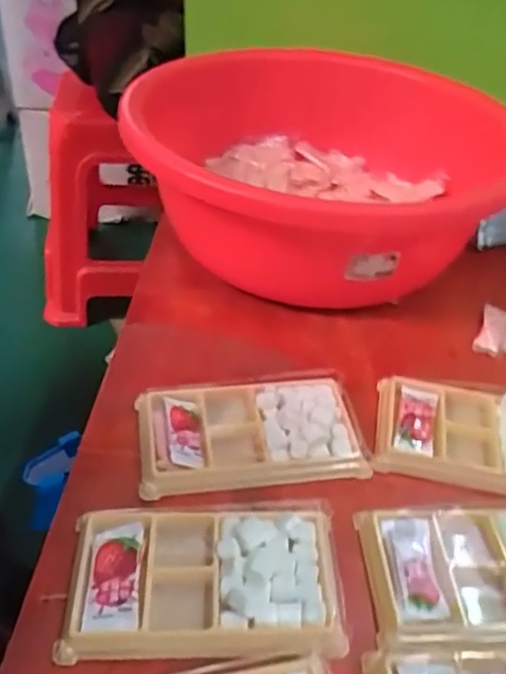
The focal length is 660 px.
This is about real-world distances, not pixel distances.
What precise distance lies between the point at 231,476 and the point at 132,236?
1.489 m

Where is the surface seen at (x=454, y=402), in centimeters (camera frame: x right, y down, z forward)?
(13.9, 4.6, 45.1)

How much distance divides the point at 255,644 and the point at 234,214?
0.256 meters

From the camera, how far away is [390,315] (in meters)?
0.518

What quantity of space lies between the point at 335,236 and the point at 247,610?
0.228 metres

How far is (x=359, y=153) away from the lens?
2.173 feet

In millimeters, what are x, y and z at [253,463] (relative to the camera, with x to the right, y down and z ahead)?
(0, 76, 396)

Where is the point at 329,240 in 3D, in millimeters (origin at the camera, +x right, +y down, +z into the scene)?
(49, -62, 424)

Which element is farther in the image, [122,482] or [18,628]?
[122,482]

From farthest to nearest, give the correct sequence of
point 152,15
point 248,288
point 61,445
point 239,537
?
point 152,15 → point 61,445 → point 248,288 → point 239,537

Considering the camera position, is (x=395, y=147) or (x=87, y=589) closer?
(x=87, y=589)

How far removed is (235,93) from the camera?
0.652 meters

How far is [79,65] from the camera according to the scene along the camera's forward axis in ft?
4.250

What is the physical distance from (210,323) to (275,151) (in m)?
0.229

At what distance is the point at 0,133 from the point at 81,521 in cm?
213.0

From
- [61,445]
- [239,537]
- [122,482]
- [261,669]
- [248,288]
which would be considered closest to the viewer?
[261,669]

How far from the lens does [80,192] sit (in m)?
1.333

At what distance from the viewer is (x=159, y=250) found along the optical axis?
56.7cm

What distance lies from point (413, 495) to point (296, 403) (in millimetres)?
94

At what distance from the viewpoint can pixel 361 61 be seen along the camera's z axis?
621mm

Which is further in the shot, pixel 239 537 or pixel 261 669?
pixel 239 537

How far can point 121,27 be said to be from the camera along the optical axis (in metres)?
1.179

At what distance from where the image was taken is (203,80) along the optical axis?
0.632 m
